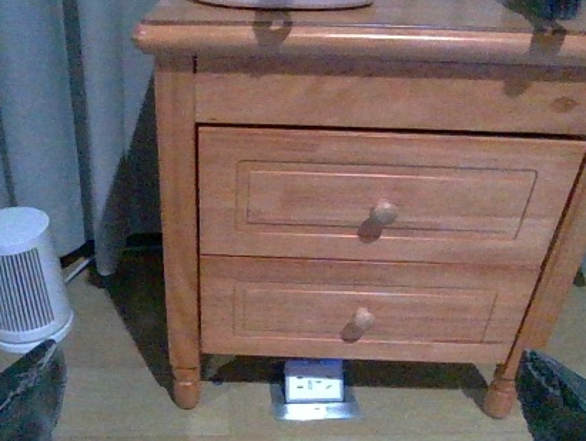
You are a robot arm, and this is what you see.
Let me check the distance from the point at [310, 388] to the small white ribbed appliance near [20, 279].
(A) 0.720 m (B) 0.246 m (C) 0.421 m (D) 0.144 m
C
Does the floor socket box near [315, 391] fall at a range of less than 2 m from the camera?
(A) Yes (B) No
A
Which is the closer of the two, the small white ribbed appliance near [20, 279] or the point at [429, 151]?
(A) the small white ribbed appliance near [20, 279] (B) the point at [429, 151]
B
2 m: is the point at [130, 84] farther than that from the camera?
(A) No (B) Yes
A
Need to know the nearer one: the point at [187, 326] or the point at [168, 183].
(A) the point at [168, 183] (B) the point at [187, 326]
A
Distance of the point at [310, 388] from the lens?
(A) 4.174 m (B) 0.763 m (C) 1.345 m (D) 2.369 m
B
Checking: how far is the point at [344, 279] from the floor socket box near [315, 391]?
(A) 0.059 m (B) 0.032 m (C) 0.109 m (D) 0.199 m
D
